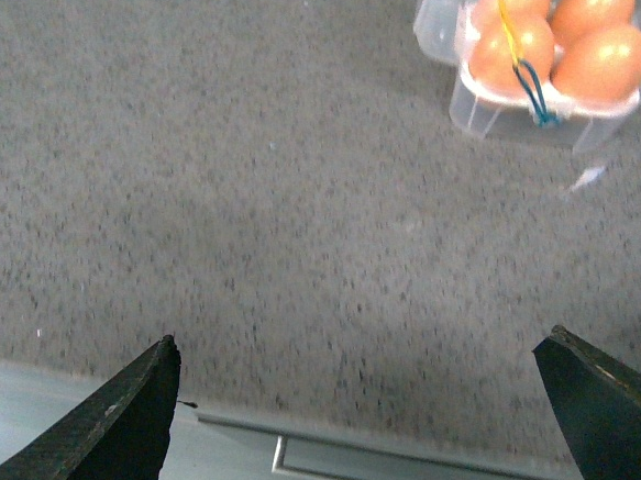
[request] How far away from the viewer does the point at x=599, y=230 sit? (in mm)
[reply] about 233 millimeters
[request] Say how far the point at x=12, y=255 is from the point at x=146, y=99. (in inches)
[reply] about 4.9 inches
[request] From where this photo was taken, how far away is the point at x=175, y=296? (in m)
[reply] about 0.212 meters
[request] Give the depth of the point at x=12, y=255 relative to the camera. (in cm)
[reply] about 22.3 centimeters
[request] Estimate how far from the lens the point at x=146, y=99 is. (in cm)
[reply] about 28.2 centimeters
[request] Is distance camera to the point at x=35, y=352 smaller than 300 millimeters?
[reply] yes
